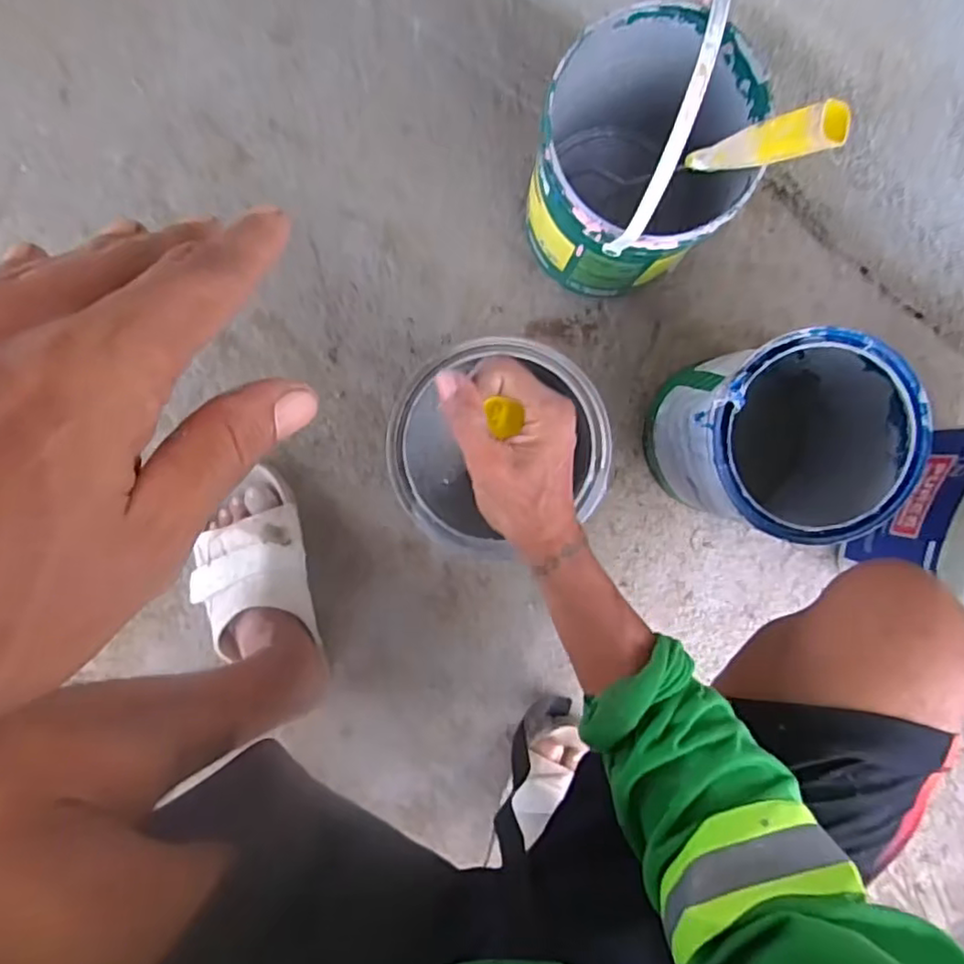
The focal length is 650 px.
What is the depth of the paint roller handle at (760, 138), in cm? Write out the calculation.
Opposite edges: (684, 168), (851, 117)
Real span ≈ 12.4 cm
Span in pixels = sqrt((851 - 684)^2 + (168 - 117)^2) = 175 px
Depth = focal length * real span / span in pixels = 650 * 12.4 / 175 = 46.1 cm
